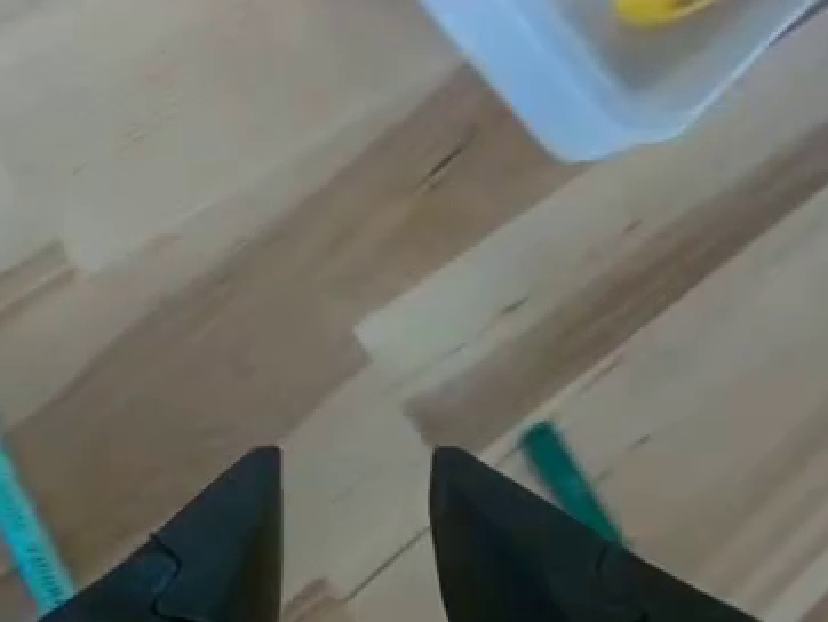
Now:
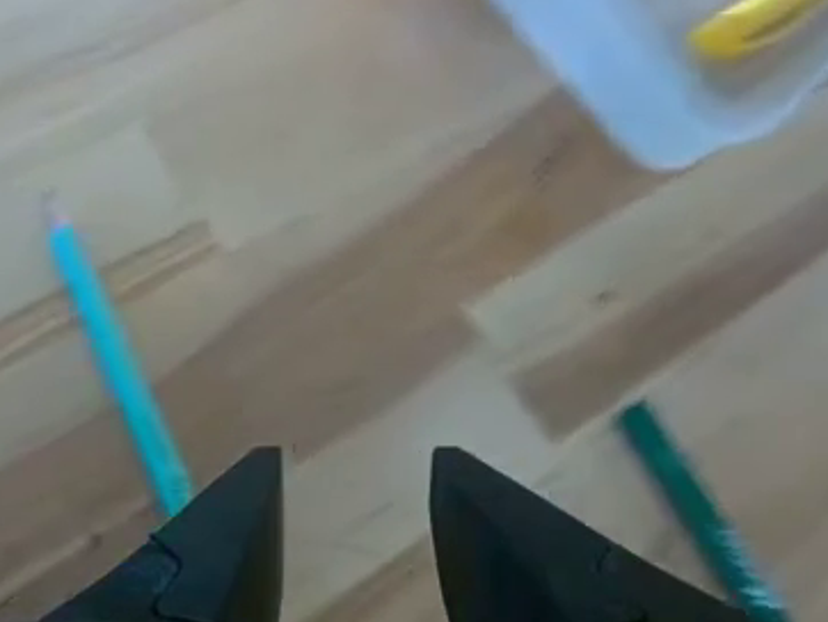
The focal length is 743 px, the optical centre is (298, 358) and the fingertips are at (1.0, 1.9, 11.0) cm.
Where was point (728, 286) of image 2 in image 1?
[646, 286]
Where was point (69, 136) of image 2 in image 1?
out of view
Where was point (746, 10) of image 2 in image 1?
out of view
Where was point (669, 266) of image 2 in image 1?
[581, 268]
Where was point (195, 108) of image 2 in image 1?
[47, 107]
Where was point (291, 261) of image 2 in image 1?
[160, 285]
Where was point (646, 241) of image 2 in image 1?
[557, 241]
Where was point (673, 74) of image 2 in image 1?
[581, 58]
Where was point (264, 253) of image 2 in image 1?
[128, 277]
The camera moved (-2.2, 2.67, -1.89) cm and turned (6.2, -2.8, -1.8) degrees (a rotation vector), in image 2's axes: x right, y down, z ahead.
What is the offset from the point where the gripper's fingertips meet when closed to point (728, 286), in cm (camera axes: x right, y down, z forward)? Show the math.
Same point in image 1: (646, 286)
Lens distortion: small
Without the rotation = (646, 286) rotated by (-6.2, 2.8, 1.8) degrees = (691, 378)
Shift in y = 378 - 286 = 92 px
Pixels from centre = 378 - 358 = 20 px
Depth = (focal length × move down - pixels from centre × move ahead) / shift = (743 × 2.67 - 20 × (-1.89)) / 92 = (1983.81 - (-37.8)) / 92 = 2021.61 / 92 = 22.0 cm
Right of the camera ≈ 12.9 cm
Down from the camera ≈ -2.1 cm
Offset = (right, down, depth) - fingertips = (12.9, -2.1, 22.0) - (1.0, 1.9, 11.0) = (11.9, -4.0, 11.0) cm
If I closed now, would that point be between the fingertips? no
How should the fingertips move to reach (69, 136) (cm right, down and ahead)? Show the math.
Same point in image 1: out of view, so can't triangulate
Depth ≈ 19.7 cm
Right of the camera = (x - centre x) × depth / focal length = (69 - 298) × 19.7 / 743 = -6.1 cm
Down from the camera = (y - centre y) × depth / focal length = (136 - 358) × 19.7 / 743 = -5.9 cm
Offset = (right, down, depth) - fingertips = (-6.1, -5.9, 19.7) - (1.0, 1.9, 11.0) = (-7.1, -7.8, 8.7) cm
If I closed now, would that point be between the fingertips? no
